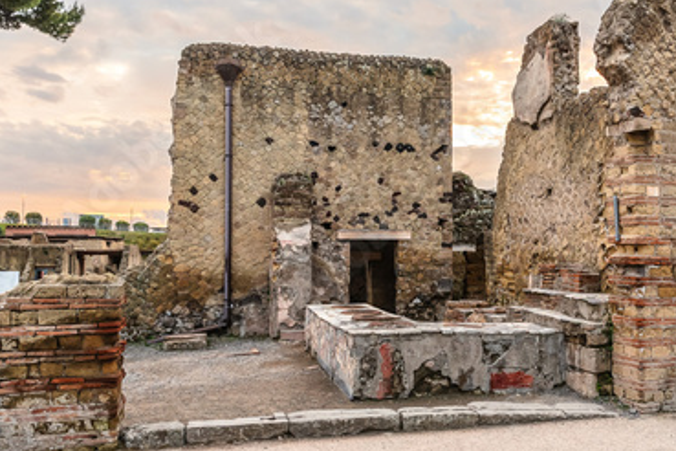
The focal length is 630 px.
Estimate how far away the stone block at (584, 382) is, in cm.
597.7
